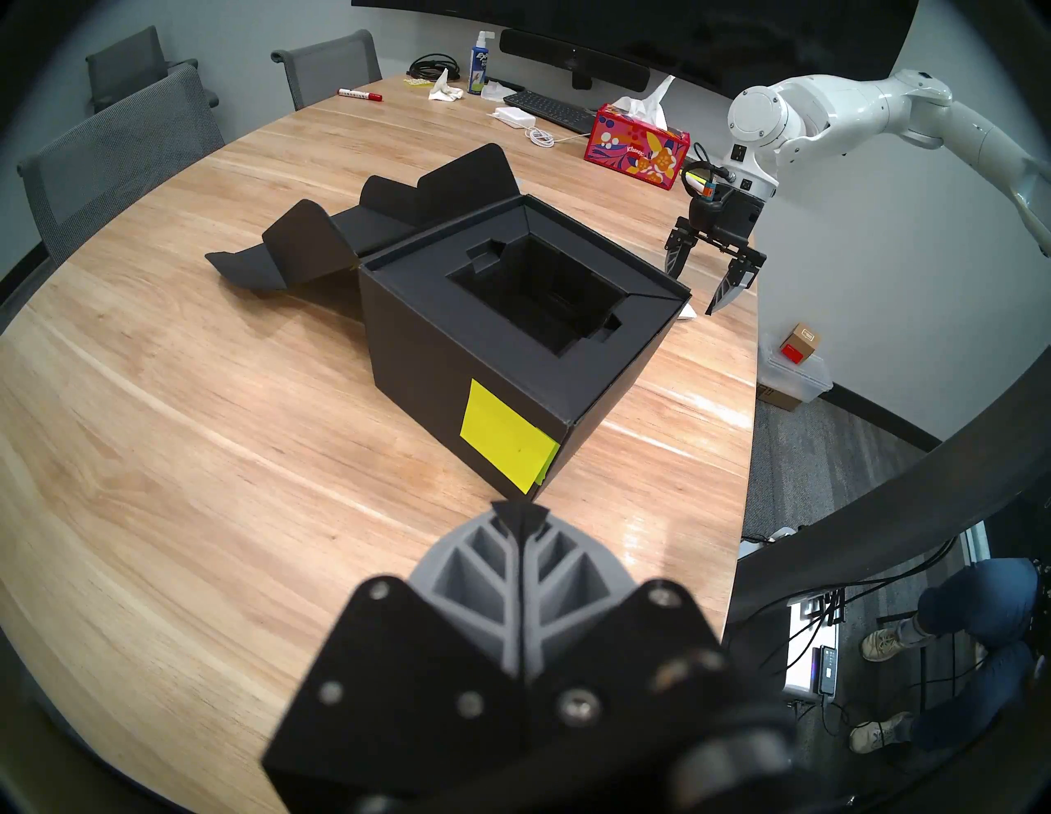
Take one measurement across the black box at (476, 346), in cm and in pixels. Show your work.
True size ≈ 26.6 cm
Edge pixels: (415, 420), (580, 224)
Apparent size = sqrt((580 - 415)^2 + (420 - 224)^2) = 256 px
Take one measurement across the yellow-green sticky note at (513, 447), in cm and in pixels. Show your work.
True size ≈ 8.3 cm
Edge pixels: (465, 410), (545, 472)
Apparent size = sqrt((545 - 465)^2 + (472 - 410)^2) = 101 px
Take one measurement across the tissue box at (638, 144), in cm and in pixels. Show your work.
True size ≈ 12.0 cm
Edge pixels: (627, 174), (646, 123)
Apparent size = sqrt((646 - 627)^2 + (174 - 123)^2) = 54 px
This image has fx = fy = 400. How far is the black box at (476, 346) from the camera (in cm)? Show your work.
Distance = focal length * true size / apparent size = 400 * 26.6 / 256 = 41.6 cm
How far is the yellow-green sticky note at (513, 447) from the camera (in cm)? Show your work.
Distance = focal length * true size / apparent size = 400 * 8.3 / 101 = 32.9 cm
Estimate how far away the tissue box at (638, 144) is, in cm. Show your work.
Distance = focal length * true size / apparent size = 400 * 12.0 / 54 = 88.9 cm
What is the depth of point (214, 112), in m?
1.572
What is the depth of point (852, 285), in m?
1.350
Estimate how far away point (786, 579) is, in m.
0.639
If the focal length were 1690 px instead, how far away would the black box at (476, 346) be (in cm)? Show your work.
Distance = focal length * true size / apparent size = 1690 * 26.6 / 256 = 175.6 cm
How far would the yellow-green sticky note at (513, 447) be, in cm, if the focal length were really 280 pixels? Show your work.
Distance = focal length * true size / apparent size = 280 * 8.3 / 101 = 23.0 cm
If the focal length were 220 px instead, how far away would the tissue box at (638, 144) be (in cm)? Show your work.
Distance = focal length * true size / apparent size = 220 * 12.0 / 54 = 48.9 cm
